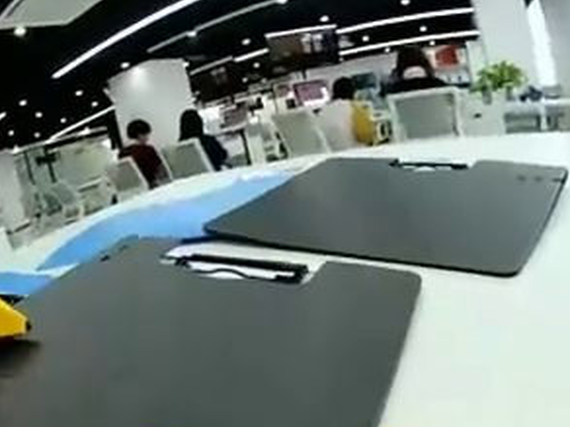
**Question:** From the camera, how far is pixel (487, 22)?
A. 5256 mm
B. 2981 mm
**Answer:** A.

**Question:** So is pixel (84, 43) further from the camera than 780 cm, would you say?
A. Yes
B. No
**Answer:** B.

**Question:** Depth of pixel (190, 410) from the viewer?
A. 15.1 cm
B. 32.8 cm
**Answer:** A.

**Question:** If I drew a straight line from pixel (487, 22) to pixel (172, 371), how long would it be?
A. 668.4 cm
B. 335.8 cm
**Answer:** A.

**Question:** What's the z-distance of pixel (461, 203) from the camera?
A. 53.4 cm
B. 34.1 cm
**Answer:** B.

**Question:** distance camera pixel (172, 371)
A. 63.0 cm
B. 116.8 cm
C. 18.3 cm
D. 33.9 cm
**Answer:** C.

